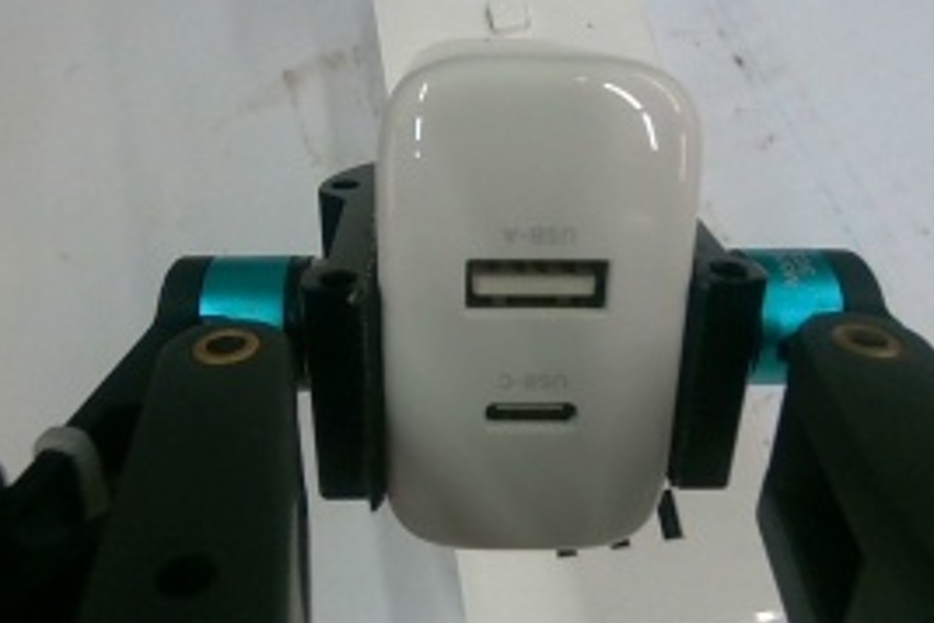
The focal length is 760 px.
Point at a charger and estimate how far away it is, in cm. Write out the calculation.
Location: (536, 208)
Edges: (379, 241), (690, 241)
Size in the image = 690 - 379 = 311 px
True size ≈ 3.4 cm
Depth = focal length * true size / size in the image = 760 * 3.4 / 311 = 8.3 cm
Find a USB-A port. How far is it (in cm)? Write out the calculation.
Location: (505, 281)
Edges: (467, 283), (603, 283)
Size in the image = 603 - 467 = 136 px
True size ≈ 1.5 cm
Depth = focal length * true size / size in the image = 760 * 1.5 / 136 = 8.4 cm
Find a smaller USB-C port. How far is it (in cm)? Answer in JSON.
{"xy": [505, 414], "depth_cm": 9.0}
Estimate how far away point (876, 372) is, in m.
0.073
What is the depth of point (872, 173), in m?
0.252
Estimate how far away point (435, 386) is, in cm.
8.9
